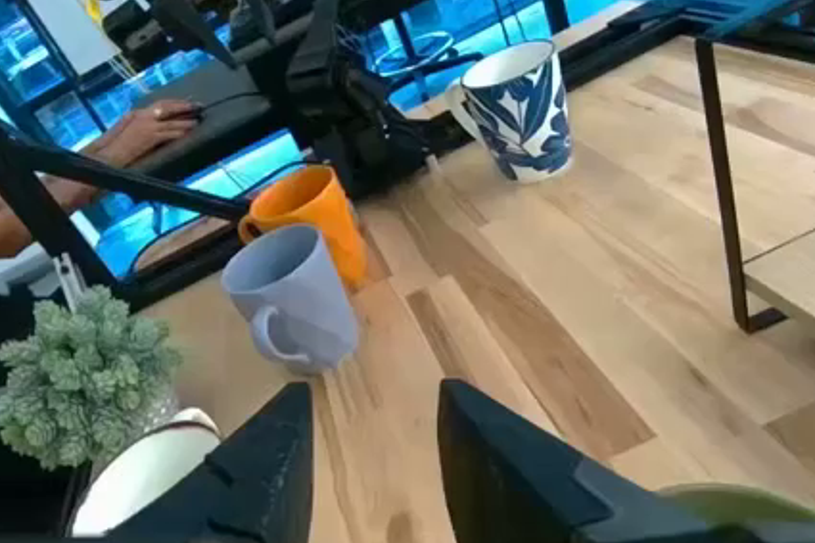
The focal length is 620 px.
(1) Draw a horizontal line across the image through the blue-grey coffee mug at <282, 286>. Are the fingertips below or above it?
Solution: The fingertips appear below the blue-grey coffee mug at <282, 286> in the image.
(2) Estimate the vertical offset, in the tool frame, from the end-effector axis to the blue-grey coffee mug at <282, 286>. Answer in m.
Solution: You'd move 0.095 meters down.
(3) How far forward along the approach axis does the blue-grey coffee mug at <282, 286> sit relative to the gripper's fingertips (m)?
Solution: About 0.333 meters, forward only.
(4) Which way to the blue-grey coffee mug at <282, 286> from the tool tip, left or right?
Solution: I'd say left.
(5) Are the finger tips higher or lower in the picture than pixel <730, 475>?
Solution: The finger tips are higher in the picture.
